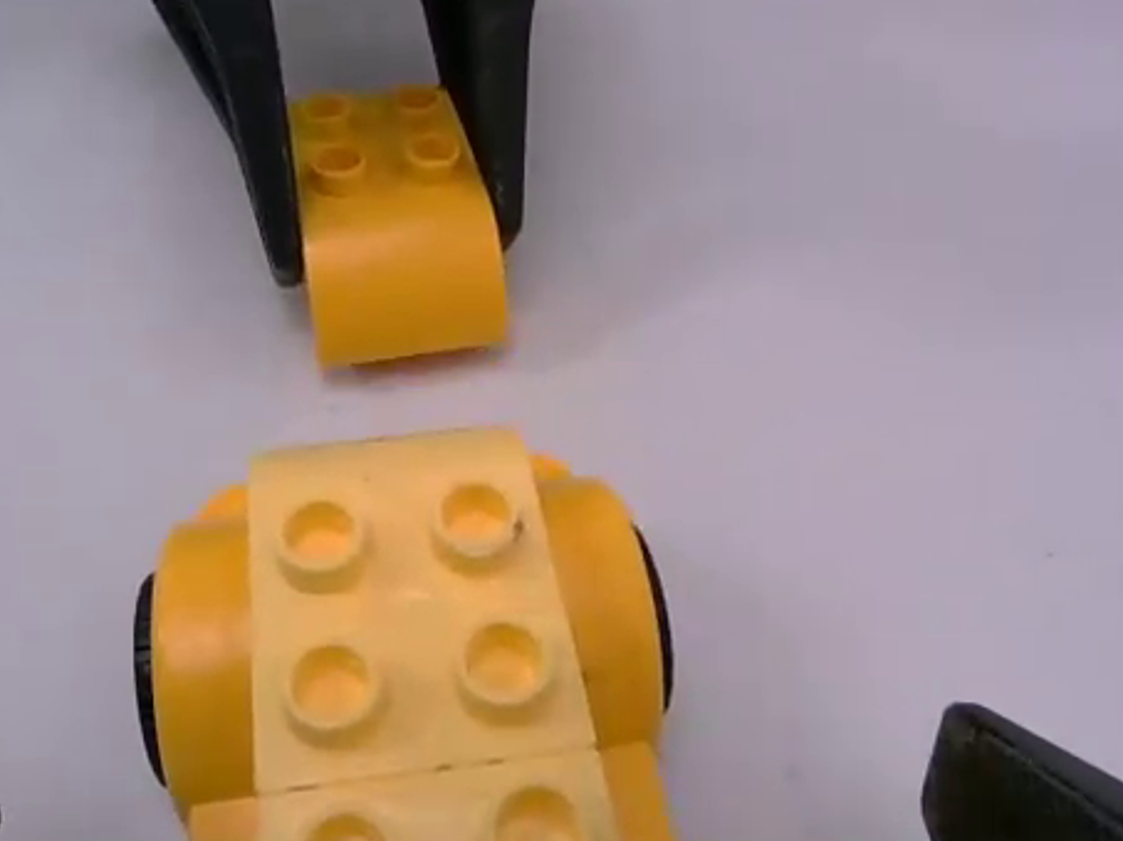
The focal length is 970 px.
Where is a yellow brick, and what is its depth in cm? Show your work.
Location: (414, 649)
Endpoints: (253, 625), (554, 582)
Span in the image = √((554 - 253)² + (625 - 582)²) = 304 px
Physical span ≈ 3.1 cm
Distance = focal length · physical span / span in the image = 970 · 3.1 / 304 = 9.9 cm
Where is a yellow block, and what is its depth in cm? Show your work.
Location: (404, 263)
Endpoints: (302, 234), (491, 208)
Span in the image = √((491 - 302)² + (234 - 208)²) = 191 px
Physical span ≈ 3.1 cm
Distance = focal length · physical span / span in the image = 970 · 3.1 / 191 = 15.7 cm
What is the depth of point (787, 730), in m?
0.131
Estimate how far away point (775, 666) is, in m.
0.136
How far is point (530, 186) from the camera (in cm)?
20.3
